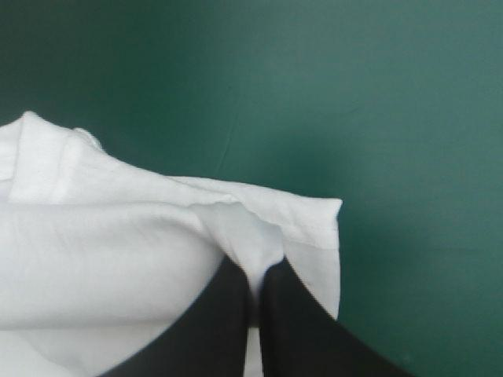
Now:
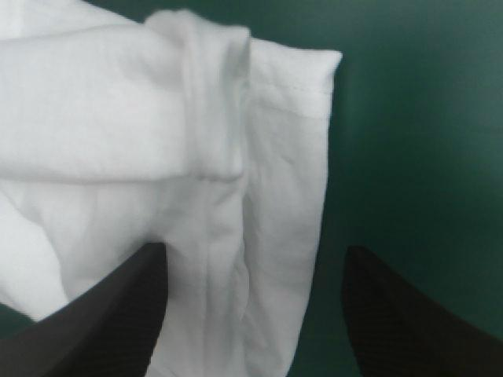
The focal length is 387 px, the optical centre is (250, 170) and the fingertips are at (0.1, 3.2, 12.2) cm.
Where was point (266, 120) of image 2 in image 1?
[288, 251]
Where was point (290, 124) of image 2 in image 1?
[309, 254]
